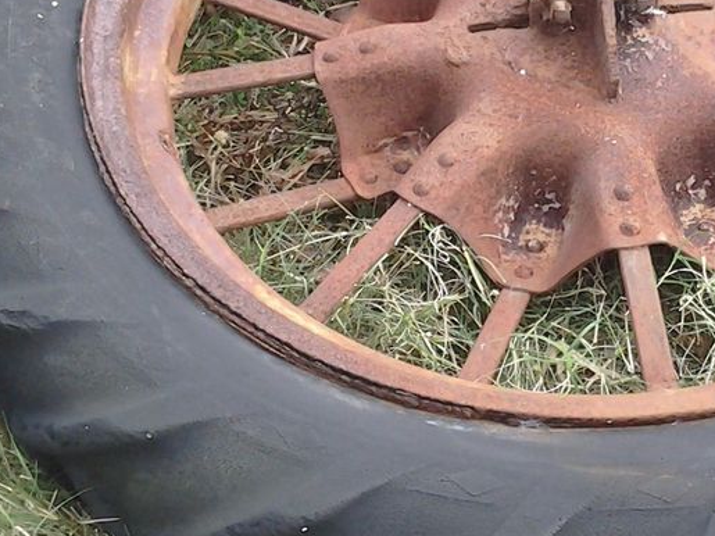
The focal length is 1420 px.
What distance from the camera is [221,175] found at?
3.02 m

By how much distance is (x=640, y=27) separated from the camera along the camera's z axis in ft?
8.17

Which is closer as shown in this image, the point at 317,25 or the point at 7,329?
the point at 7,329

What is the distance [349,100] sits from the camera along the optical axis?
104 inches

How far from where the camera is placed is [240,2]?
2751mm

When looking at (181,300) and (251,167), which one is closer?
(181,300)

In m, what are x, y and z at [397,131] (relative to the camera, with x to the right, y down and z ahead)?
(0.08, -0.26, 2.68)

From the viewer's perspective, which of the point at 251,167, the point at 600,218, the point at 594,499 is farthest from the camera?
the point at 251,167

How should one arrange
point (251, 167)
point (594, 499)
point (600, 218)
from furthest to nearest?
1. point (251, 167)
2. point (600, 218)
3. point (594, 499)

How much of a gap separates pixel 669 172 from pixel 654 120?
0.10 m

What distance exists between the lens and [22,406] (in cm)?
236

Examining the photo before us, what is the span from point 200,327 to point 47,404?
271 millimetres

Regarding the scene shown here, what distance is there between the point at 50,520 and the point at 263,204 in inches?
25.6

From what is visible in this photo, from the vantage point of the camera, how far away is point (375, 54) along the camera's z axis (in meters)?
2.62

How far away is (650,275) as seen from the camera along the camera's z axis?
2.37m

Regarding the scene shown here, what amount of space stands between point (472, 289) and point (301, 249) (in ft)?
1.19

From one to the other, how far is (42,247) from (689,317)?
113cm

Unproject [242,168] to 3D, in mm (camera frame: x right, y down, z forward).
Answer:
(-239, -209, 3037)

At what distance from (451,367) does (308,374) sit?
440mm

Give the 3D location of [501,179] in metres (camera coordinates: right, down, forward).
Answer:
(0.26, -0.16, 2.53)

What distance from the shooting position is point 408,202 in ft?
8.30

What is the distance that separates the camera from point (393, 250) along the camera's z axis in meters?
2.74

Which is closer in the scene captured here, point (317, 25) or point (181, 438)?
point (181, 438)
